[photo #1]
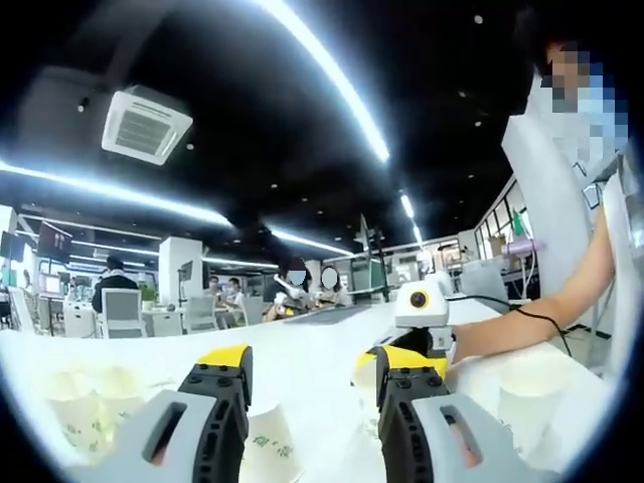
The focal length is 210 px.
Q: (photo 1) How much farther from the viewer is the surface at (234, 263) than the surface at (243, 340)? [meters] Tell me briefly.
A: Just about 5.03 meters.
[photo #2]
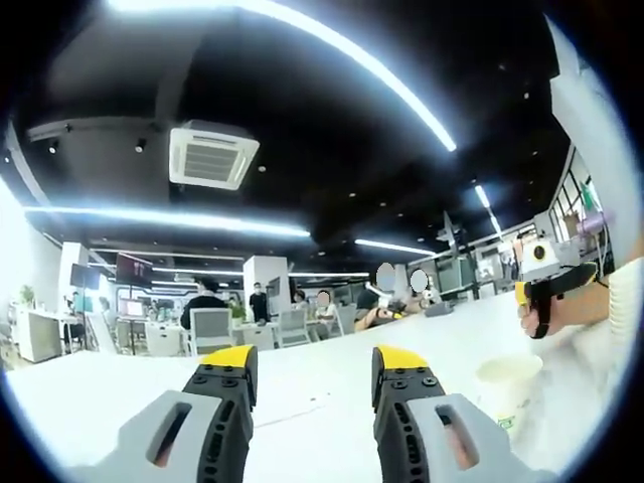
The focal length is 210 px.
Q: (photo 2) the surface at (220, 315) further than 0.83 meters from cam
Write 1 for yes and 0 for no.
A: 1
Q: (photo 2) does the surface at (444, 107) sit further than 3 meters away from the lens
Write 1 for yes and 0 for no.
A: 0
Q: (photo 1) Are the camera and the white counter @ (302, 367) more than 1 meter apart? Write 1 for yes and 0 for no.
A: 0
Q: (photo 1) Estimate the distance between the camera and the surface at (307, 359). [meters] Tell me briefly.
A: 0.49 meters, roughly.
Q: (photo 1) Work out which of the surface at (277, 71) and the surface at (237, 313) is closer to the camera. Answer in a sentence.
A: That would be the surface at (277, 71).
